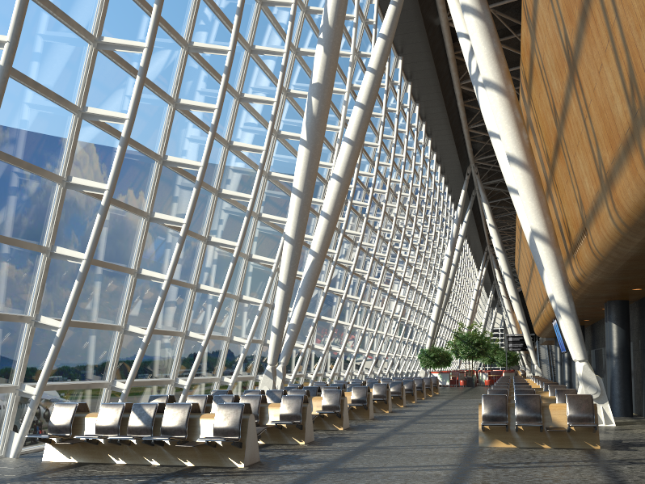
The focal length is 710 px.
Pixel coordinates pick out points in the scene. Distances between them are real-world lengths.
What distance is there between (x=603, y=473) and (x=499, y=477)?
4.51 ft

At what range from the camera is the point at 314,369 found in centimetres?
2777

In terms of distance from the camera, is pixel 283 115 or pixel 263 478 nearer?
pixel 263 478

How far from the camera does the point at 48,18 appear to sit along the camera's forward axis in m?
10.5

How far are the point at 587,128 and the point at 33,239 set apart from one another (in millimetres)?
8187

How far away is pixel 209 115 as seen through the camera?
15664mm

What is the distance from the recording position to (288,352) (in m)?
18.7

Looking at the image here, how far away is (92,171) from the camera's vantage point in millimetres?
11988

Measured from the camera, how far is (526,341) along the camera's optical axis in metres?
47.4

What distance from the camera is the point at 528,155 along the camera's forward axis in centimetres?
1592

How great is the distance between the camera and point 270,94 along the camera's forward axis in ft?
61.1

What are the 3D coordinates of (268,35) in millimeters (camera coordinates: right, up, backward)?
(-1309, 4937, -17879)

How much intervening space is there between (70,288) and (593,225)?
28.5 ft

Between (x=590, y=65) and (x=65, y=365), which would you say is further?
(x=65, y=365)

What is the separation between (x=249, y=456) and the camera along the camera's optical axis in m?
9.70

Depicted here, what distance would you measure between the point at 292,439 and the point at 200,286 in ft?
16.7

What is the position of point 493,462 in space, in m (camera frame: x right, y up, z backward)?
(2.41, -3.09, -9.80)

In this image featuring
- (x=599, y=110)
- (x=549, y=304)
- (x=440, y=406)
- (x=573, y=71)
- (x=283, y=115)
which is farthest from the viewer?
(x=549, y=304)

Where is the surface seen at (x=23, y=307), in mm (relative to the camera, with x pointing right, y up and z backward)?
(-4619, -1003, -10825)

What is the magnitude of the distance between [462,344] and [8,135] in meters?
41.7

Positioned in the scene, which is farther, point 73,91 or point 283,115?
point 283,115

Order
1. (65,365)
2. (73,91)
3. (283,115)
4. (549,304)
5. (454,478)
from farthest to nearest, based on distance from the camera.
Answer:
(549,304)
(283,115)
(65,365)
(73,91)
(454,478)

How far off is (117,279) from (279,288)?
16.8ft
